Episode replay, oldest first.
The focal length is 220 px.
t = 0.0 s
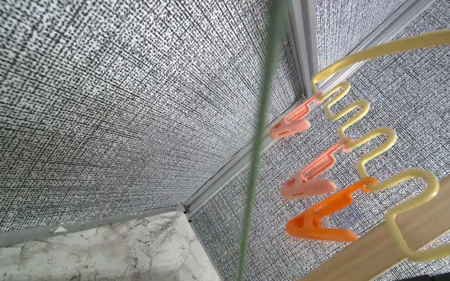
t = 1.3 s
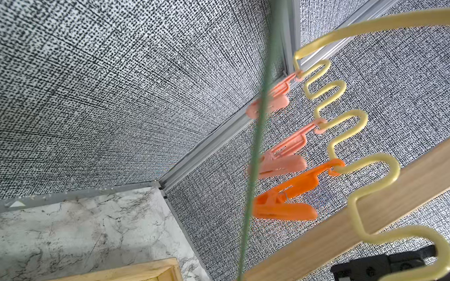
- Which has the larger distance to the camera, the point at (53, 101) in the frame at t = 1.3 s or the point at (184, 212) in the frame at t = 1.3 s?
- The point at (184, 212) in the frame at t = 1.3 s, by depth.
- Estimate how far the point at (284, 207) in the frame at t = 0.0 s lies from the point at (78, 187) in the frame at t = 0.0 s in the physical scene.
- Roughly 18.9 inches.
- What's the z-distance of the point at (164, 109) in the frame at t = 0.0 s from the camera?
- Roughly 13.5 inches from the viewpoint.
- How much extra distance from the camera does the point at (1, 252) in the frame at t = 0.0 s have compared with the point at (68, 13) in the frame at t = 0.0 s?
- 2.9 inches farther.
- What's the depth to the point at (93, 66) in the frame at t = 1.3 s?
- Depth: 10.5 inches.
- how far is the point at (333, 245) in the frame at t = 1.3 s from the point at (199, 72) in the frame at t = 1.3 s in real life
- It's about 12.8 inches.
